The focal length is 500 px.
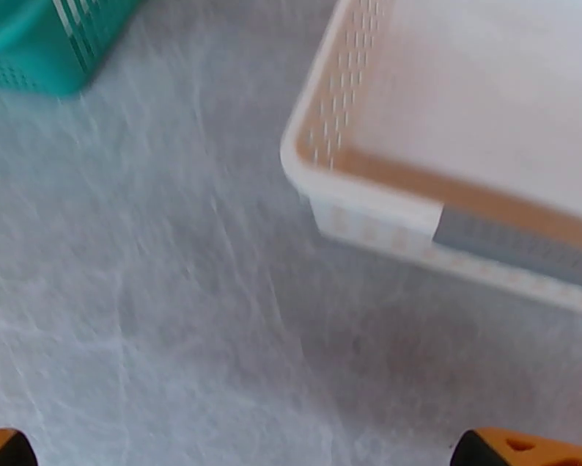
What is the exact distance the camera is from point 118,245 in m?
0.271

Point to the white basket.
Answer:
[344,149]

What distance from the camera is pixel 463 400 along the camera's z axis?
0.219 m

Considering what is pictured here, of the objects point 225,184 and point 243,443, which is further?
point 225,184

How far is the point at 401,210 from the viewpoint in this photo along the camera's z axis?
6.70 inches

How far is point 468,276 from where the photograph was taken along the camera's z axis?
23.7cm

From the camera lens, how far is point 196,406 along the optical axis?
233mm

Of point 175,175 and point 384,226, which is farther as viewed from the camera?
point 175,175

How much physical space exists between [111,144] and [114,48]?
89mm

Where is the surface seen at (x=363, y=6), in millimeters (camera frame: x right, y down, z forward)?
(40, -116, 235)

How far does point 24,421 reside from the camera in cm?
23.6

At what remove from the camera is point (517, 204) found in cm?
25.1

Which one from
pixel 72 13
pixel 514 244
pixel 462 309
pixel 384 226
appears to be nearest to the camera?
pixel 514 244

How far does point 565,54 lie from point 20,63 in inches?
14.21

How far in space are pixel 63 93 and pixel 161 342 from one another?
18.8 centimetres

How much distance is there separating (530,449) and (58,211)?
0.939 ft

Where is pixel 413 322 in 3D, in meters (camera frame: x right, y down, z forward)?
(0.061, 0.044, 0.237)

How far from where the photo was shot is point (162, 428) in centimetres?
23.0
